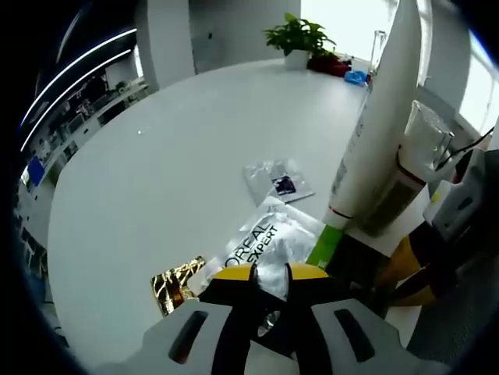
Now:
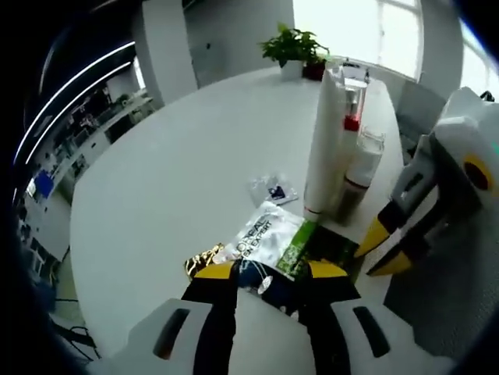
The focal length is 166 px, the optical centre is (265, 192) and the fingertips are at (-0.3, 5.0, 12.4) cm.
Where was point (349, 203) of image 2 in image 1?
[395, 205]
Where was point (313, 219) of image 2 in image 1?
[339, 226]
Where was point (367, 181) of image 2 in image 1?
[427, 174]
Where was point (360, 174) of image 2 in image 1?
[420, 163]
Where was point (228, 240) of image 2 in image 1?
[214, 252]
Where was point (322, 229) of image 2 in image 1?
[349, 239]
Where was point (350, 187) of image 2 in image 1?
[404, 179]
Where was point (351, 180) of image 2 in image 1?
[407, 169]
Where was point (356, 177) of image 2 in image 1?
[415, 166]
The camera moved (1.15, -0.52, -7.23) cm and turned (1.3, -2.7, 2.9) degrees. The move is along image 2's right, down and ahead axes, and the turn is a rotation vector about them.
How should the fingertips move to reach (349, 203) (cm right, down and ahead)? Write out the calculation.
Match in image 1: (395, 205)
Lens distortion: too large to triangulate
Estimated depth ≈ 16.5 cm
Right of the camera ≈ 9.2 cm
Down from the camera ≈ 1.2 cm
From the fingertips = (right, down, depth) − fingertips = (9.2, 1.2, 16.5) − (-0.3, 5.0, 12.4) = (9.5, -3.8, 4.1) cm
If I closed now, would that point be between the fingertips? no
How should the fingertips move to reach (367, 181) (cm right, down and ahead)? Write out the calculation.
Match in image 1: (427, 174)
Lens distortion: too large to triangulate
Estimated depth ≈ 13.7 cm
Right of the camera ≈ 9.8 cm
Down from the camera ≈ -1.1 cm
From the fingertips = (right, down, depth) − fingertips = (9.8, -1.1, 13.7) − (-0.3, 5.0, 12.4) = (10.1, -6.1, 1.3) cm
If I closed now, would that point be between the fingertips? no
